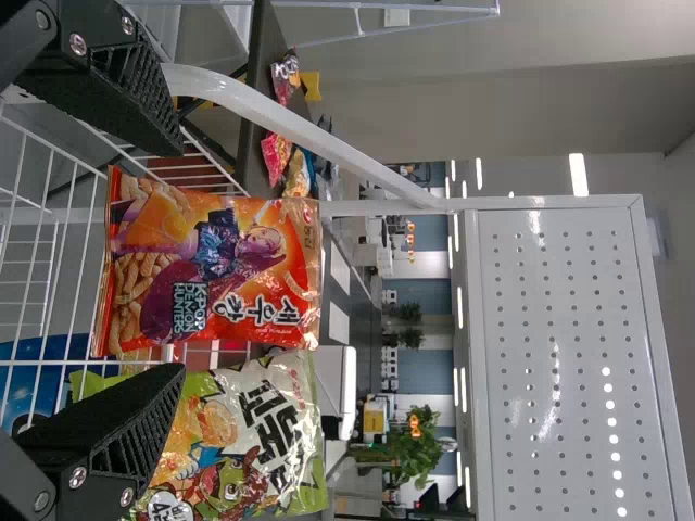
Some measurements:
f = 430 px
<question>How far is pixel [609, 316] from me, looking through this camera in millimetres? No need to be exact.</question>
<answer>Roughly 436 mm</answer>
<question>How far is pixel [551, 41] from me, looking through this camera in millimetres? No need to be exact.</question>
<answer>Roughly 1771 mm</answer>
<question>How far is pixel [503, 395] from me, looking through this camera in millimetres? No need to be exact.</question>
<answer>Roughly 434 mm</answer>
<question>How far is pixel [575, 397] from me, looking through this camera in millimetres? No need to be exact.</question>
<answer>Roughly 425 mm</answer>
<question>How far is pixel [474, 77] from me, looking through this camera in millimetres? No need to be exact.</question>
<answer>Roughly 1863 mm</answer>
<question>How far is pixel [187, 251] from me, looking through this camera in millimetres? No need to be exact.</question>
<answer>Roughly 404 mm</answer>
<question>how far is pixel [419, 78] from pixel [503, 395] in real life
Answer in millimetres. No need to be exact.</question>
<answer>Roughly 1734 mm</answer>
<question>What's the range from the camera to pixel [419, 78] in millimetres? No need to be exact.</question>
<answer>Roughly 1886 mm</answer>
